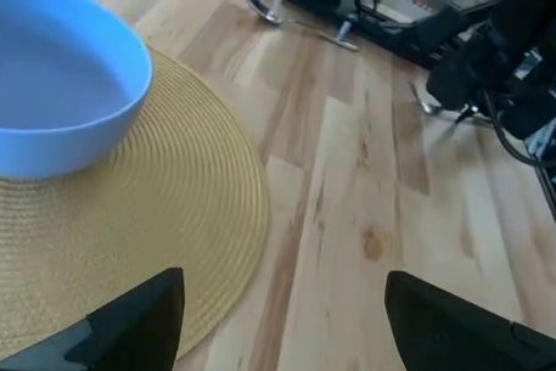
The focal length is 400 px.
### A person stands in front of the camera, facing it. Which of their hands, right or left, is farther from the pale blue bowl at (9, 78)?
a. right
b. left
b

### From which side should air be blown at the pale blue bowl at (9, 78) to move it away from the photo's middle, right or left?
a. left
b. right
b

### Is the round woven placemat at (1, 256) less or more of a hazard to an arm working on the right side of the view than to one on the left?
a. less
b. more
a

